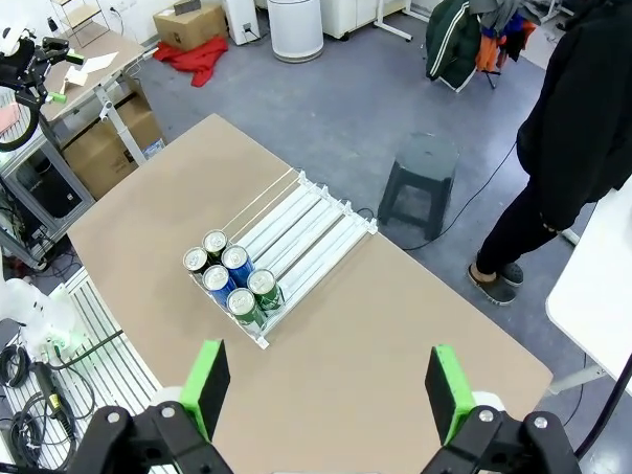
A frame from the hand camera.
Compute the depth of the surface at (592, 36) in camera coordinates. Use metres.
Approximately 0.530 m
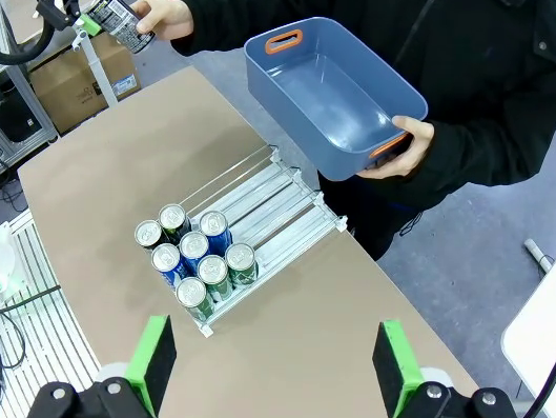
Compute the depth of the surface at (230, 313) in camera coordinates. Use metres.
Approximately 0.730 m
